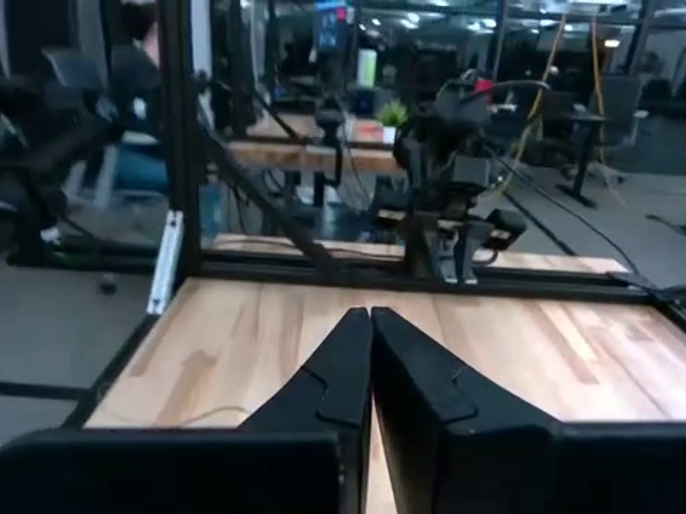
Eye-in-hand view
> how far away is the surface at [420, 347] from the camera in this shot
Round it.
Maybe 8 centimeters.
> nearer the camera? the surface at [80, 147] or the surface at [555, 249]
It's the surface at [80, 147].
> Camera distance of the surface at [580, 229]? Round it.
I'd estimate 366 centimeters.
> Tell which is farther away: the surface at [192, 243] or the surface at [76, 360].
It would be the surface at [76, 360].
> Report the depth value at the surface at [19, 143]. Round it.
63 centimeters or so.
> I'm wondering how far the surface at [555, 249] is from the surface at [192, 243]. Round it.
308 centimeters
